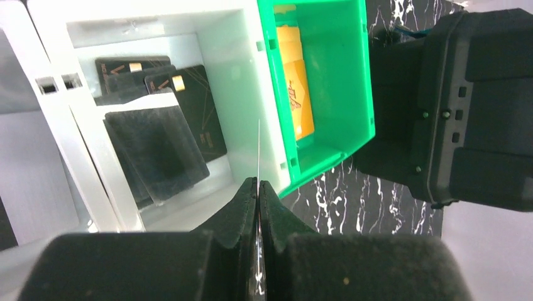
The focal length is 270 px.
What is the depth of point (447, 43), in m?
0.28
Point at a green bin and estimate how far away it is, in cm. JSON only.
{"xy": [330, 20], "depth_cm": 26.0}
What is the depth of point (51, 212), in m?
0.19
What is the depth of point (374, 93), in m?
0.36
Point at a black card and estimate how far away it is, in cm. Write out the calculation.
Pixel: (112, 66)
Endpoints: (98, 77), (170, 60)
Span in the image = √((170 - 98)² + (77 - 60)²) = 74 px
Real span ≈ 5.3 cm
Depth = focal length · real span / span in the image = 270 · 5.3 / 74 = 19.3 cm
